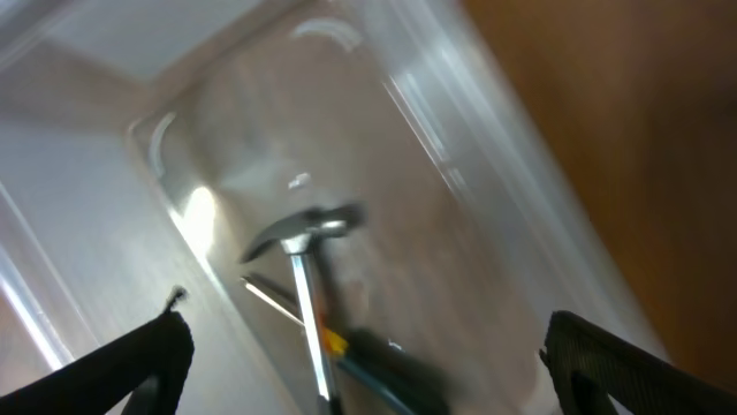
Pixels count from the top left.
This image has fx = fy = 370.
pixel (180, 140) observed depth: 23.4cm
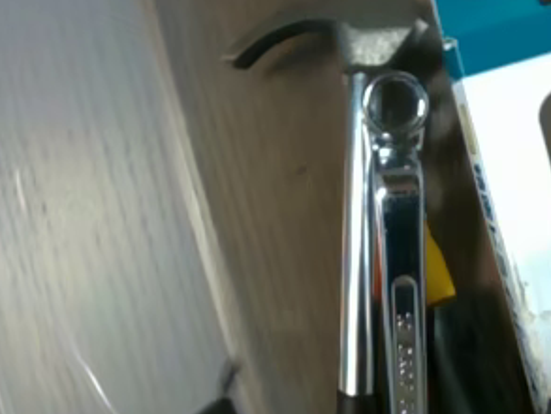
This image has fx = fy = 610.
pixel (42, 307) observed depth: 19.0cm
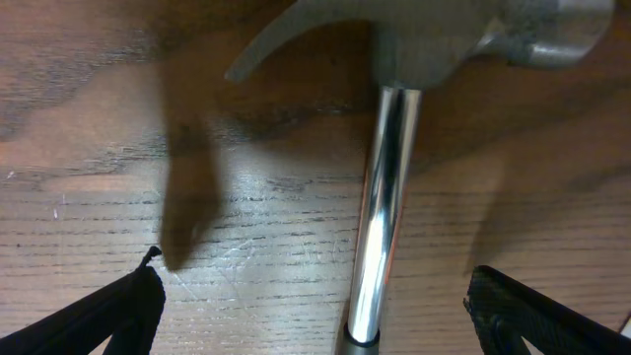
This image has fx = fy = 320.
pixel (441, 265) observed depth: 10.0cm
